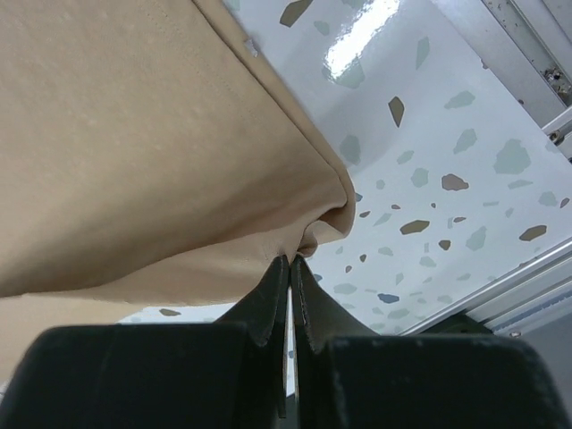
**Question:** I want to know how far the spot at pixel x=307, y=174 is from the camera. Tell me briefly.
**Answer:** It's about 8.8 in away.

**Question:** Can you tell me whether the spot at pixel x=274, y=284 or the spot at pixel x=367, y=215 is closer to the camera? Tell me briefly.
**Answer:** Going with the spot at pixel x=274, y=284.

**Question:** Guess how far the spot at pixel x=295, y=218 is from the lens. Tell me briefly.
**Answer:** I'd say 9.2 in.

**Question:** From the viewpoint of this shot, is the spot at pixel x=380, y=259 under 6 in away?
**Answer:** No

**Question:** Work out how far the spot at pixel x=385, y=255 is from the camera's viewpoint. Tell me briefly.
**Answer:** Close to 10.9 in.

